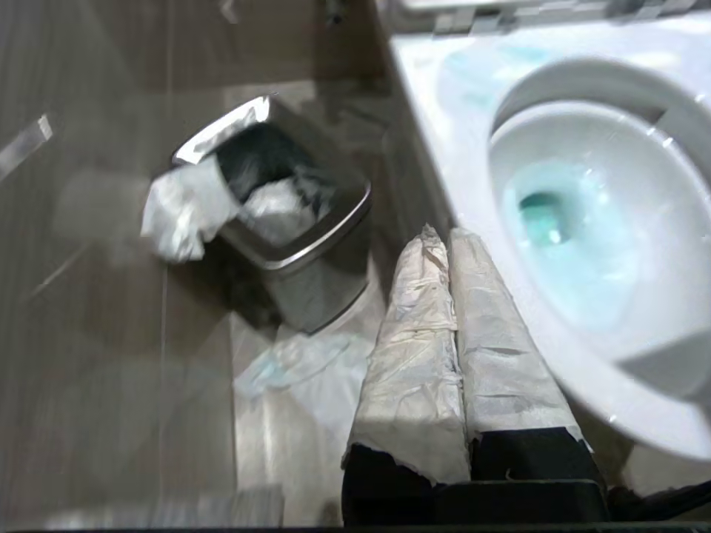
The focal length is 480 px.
Order the spot at pixel 332,79 and the steel bin near 293,221 by distance to the camera: which is closest? -> The steel bin near 293,221
Order the spot at pixel 325,279 and the spot at pixel 29,451 by distance to the camera: which is closest? -> The spot at pixel 29,451
Order the spot at pixel 325,48 and the spot at pixel 204,185 by distance to the camera: which is closest? -> The spot at pixel 204,185
Order the toilet bowl near 626,221 and the spot at pixel 278,205 by distance to the camera: which is closest? -> The toilet bowl near 626,221
What's the depth to the spot at pixel 269,38? -> ~92.1 centimeters
If you stretched a string from the spot at pixel 332,79 straight to the toilet bowl near 626,221, how long would it be? -> ~69.0 centimeters
